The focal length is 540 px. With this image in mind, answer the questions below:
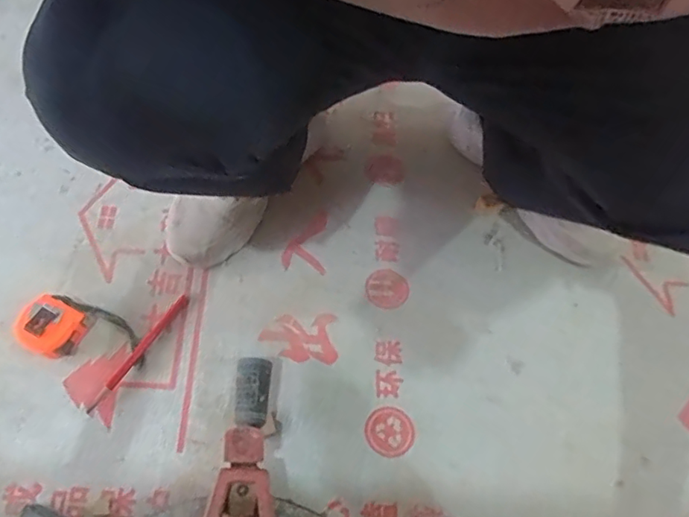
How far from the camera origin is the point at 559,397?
63.5 centimetres

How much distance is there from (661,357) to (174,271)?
1.943ft

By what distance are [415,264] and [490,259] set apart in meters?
0.10

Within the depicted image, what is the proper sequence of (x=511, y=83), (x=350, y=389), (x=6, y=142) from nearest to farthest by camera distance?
(x=511, y=83) → (x=350, y=389) → (x=6, y=142)

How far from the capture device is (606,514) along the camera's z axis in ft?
1.93

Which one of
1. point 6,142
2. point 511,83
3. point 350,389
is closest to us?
point 511,83

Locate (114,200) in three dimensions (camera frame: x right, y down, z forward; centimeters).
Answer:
(-30.0, -7.5, 68.9)

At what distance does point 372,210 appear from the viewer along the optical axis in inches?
28.39

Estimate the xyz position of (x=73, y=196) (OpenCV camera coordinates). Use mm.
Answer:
(-356, -82, 690)

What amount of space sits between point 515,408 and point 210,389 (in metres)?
0.34

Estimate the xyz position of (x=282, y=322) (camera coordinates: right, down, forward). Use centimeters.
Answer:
(-7.4, 7.6, 64.6)

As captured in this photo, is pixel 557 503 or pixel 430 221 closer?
pixel 557 503

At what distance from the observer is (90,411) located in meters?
0.57

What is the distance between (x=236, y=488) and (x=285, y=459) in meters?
0.08

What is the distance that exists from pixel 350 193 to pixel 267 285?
17.2cm

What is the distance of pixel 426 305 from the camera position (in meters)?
0.67

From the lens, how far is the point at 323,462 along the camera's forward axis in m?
0.58

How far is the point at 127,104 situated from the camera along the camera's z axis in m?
0.29

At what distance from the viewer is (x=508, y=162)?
2.100ft

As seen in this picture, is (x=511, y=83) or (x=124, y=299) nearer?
(x=511, y=83)

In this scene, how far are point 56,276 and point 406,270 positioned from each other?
42.8 centimetres

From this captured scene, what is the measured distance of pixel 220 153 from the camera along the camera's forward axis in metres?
0.35

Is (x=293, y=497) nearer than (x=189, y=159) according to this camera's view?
No
